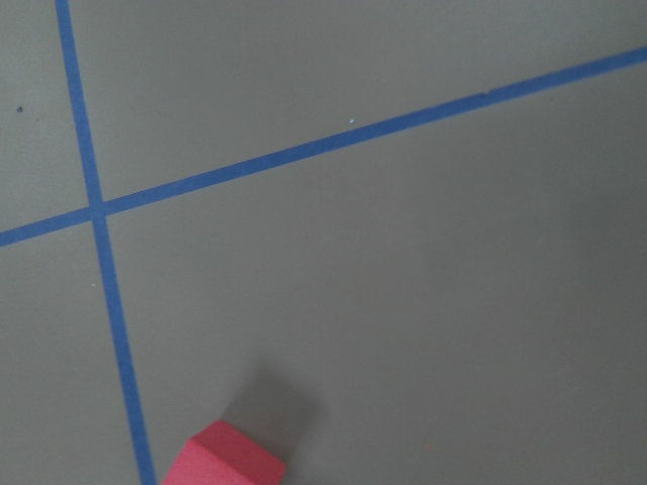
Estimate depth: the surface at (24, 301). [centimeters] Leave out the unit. 31.3
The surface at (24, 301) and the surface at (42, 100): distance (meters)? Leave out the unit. 0.142
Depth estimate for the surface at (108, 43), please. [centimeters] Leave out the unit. 33.4
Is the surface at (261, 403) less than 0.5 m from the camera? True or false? True
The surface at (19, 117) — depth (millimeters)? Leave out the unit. 333
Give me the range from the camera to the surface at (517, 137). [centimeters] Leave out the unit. 29.3
